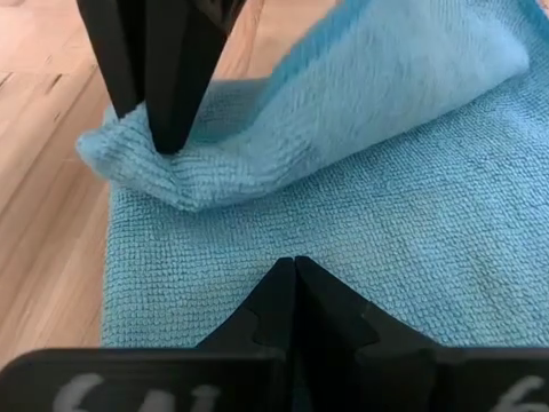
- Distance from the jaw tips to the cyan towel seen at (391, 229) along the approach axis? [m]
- 0.008 m
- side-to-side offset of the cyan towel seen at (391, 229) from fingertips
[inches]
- Right: 1.2 in
